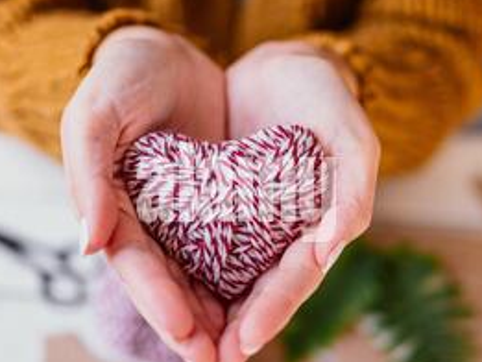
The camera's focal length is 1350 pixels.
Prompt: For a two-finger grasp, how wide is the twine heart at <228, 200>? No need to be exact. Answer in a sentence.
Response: I'd say 86 millimeters.

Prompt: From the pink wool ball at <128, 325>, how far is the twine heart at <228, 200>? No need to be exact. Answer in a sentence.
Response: My estimate is 166 millimeters.

